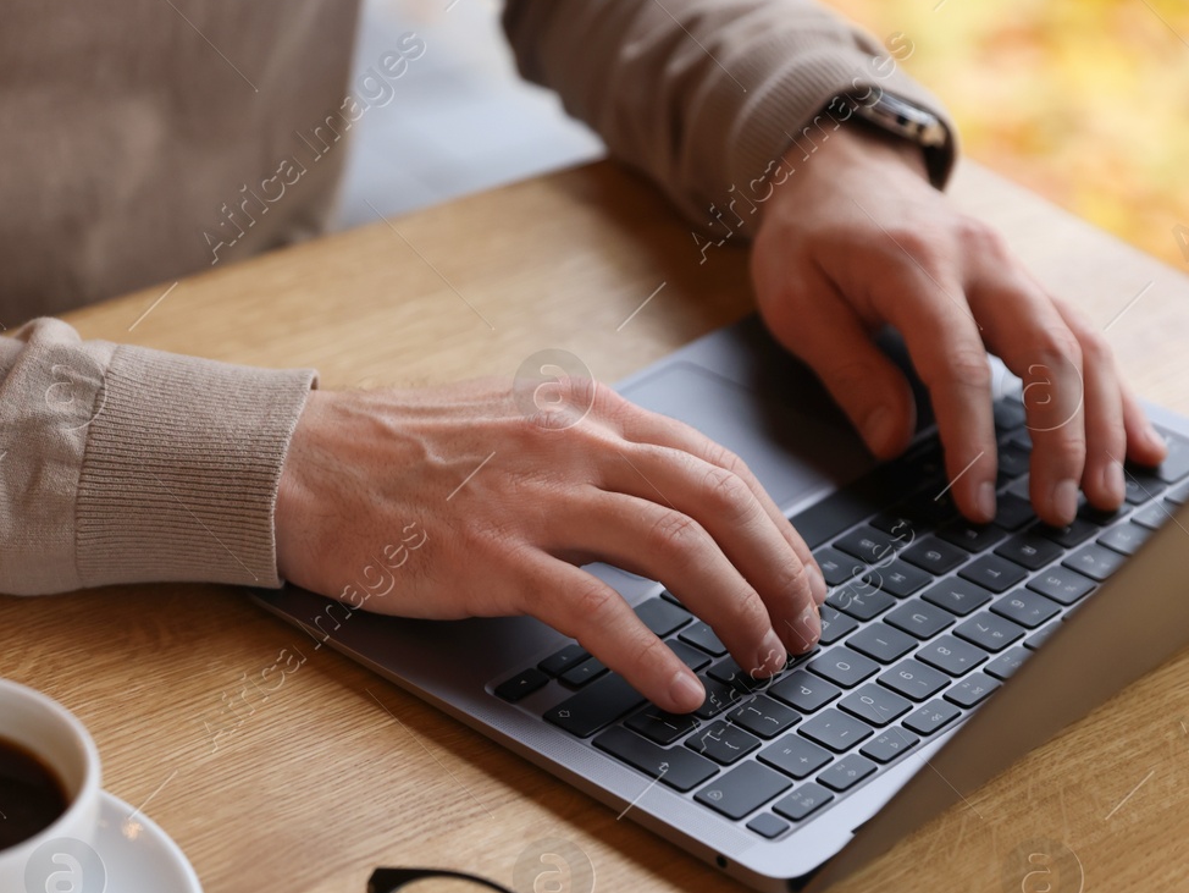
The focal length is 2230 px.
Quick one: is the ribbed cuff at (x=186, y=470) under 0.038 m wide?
no
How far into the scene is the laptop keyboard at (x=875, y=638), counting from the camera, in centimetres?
74.1 cm
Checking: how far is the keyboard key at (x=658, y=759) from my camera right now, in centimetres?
68.4 cm
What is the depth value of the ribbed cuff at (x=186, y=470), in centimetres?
73.1 cm
